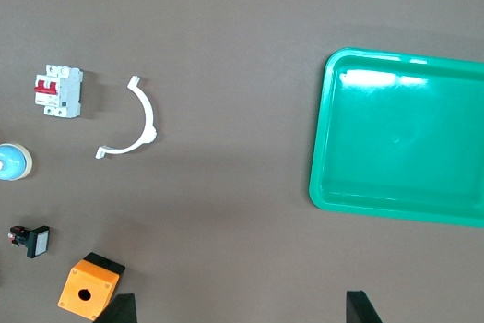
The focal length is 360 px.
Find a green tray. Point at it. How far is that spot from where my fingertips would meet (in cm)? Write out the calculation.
Where the fingertips would meet: pixel (241, 298), depth ≈ 16.4 cm
Green tray: pixel (419, 134), depth ≈ 59.9 cm
Forward = object depth - fingertip depth = 59.9 - 16.4 = 43.5 cm
Right of the fingertips ≈ 27.2 cm
Down from the fingertips ≈ -11.7 cm
Distance = √(forward² + right² + down²) = √(43.5² + 27.2² + (-11.7)²) = 52.6 cm
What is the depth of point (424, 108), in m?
0.591
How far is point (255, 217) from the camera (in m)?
0.631
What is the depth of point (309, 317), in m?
0.666
